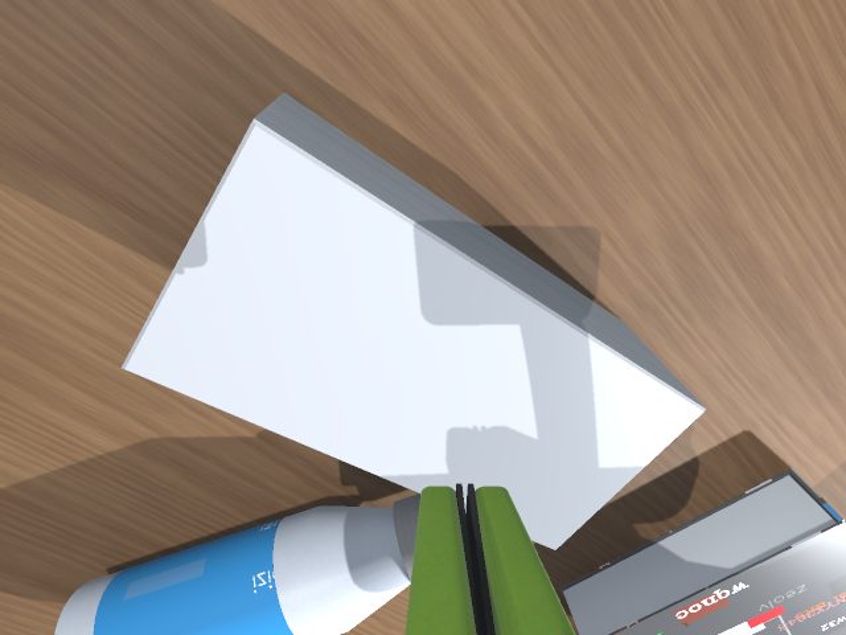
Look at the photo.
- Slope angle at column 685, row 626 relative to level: 0 degrees
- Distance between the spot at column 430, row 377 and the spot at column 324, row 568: 9 centimetres
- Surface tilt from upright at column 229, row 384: 90 degrees
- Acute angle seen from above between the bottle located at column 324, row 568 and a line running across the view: 18 degrees
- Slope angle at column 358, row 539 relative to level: 72 degrees
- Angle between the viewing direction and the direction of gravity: 29 degrees
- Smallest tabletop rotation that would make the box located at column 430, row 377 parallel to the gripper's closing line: 34 degrees
